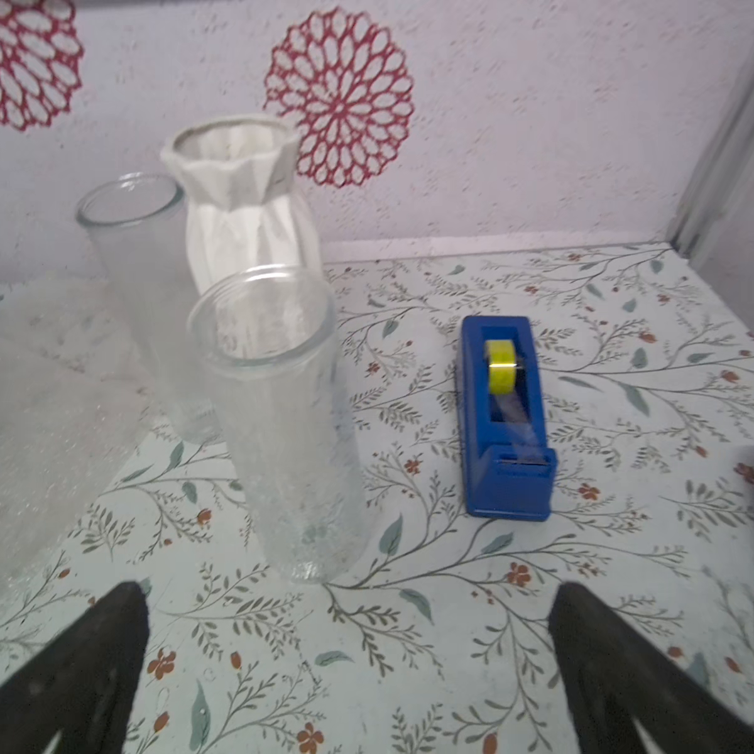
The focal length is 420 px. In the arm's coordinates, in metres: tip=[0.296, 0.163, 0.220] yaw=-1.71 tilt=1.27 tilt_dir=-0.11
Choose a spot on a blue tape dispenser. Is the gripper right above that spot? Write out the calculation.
Blue tape dispenser: at (509, 462)
Where the gripper would land: (394, 747)
Gap right in the picture ≈ 0.088 m
Gap up in the picture ≈ 0.130 m
Picture right, in the arm's axes = (cos(yaw), sin(yaw)) = (cos(-1.71), sin(-1.71)) = (-0.139, -0.990)
Picture up, in the arm's axes = (-sin(yaw), cos(yaw)) = (0.990, -0.139)
Move = gap right · picture right + gap up · picture up = 0.088 · (-0.139, -0.990) + 0.130 · (0.990, -0.139) = (0.116, -0.105) m
New position = tip + move = (0.296, 0.163) + (0.116, -0.105) = (0.412, 0.058) m
Distance to move = √(0.116² + (-0.105)²) = 0.156 m
Lined up (within 0.02 m)? 0.156 ≥ 0.02, so no
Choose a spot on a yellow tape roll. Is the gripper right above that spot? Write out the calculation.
Yellow tape roll: at (501, 349)
Where the gripper would land: (394, 747)
Gap right in the picture ≈ 0.100 m
Gap up in the picture ≈ 0.213 m
Picture right, in the arm's axes = (cos(yaw), sin(yaw)) = (cos(-1.71), sin(-1.71)) = (-0.139, -0.990)
Picture up, in the arm's axes = (-sin(yaw), cos(yaw)) = (0.990, -0.139)
Move = gap right · picture right + gap up · picture up = 0.100 · (-0.139, -0.990) + 0.213 · (0.990, -0.139) = (0.197, -0.129) m
New position = tip + move = (0.296, 0.163) + (0.197, -0.129) = (0.493, 0.034) m
Distance to move = √(0.197² + (-0.129)²) = 0.235 m
Lined up (within 0.02 m)? 0.235 ≥ 0.02, so no
